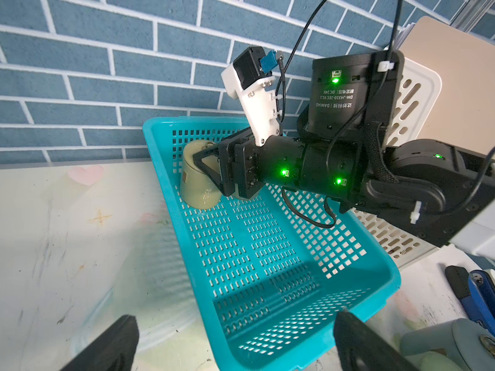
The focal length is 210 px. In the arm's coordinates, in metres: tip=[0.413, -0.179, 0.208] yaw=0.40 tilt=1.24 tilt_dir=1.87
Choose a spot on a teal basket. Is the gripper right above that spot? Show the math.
Teal basket: at (278, 272)
Where the gripper would land: (187, 369)
Error right in the image: about 0.128 m
Error up in the image: about 0.122 m
Image right, in the arm's axes = (cos(yaw), sin(yaw)) = (cos(0.40), sin(0.40)) = (0.921, 0.389)
Image up, in the arm's axes = (-sin(yaw), cos(yaw)) = (-0.389, 0.921)
Move = error right * image right + error up * image up = 0.128 * (0.921, 0.389) + 0.122 * (-0.389, 0.921) = (0.070, 0.162) m
Goal = tip + move = (0.413, -0.179) + (0.070, 0.162) = (0.483, -0.017) m
Distance to move = sqrt(0.070^2 + 0.162^2) = 0.176 m
Lined up (within 0.02 m)? 0.176 >= 0.02, so no
